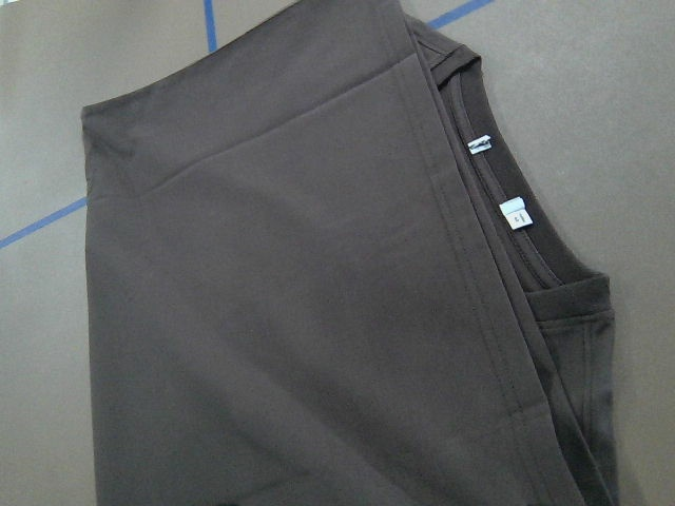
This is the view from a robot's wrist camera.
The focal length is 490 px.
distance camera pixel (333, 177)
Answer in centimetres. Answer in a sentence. The z-distance from the camera to pixel (333, 177) is 35.7 centimetres.
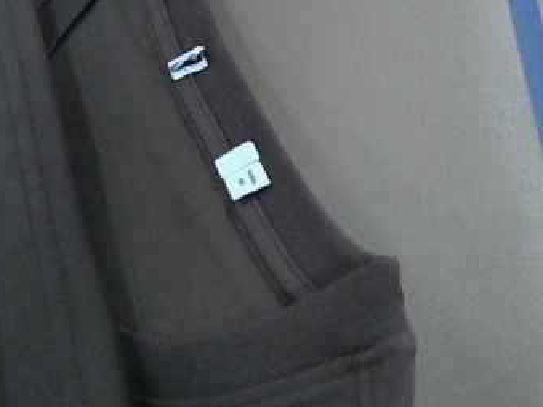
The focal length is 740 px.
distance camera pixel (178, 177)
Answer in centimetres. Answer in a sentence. The z-distance from the camera to pixel (178, 177) is 24.3 centimetres.
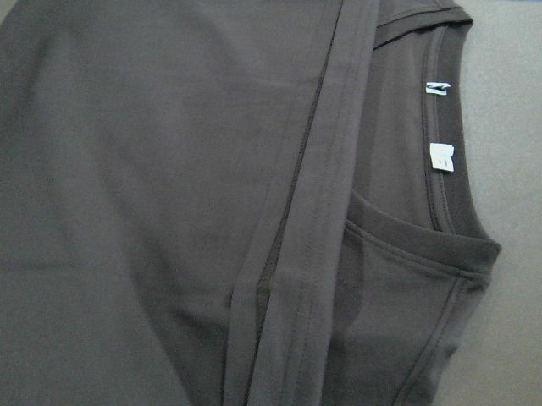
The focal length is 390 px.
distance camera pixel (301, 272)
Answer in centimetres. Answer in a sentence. The z-distance from the camera to pixel (301, 272) is 21.0 centimetres.
